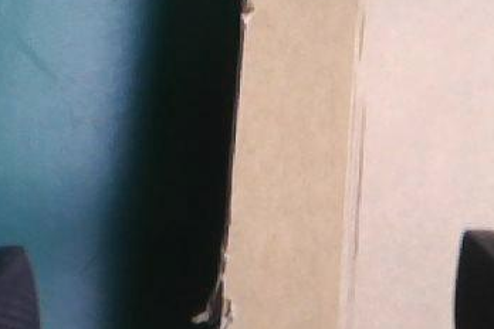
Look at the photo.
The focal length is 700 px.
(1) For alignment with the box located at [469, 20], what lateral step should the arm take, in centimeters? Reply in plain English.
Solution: The left-right offset of the box located at [469, 20] with respect to the end effector is 10.4 centimeters right.
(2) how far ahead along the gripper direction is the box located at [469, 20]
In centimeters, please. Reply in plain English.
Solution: The axial distance from the jaws to the box located at [469, 20] is 20.8 centimeters.
